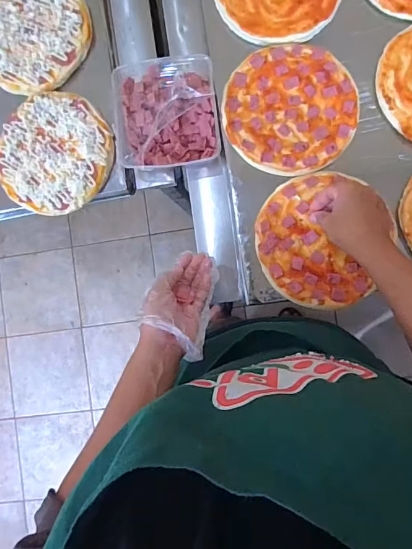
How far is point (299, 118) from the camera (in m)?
0.603
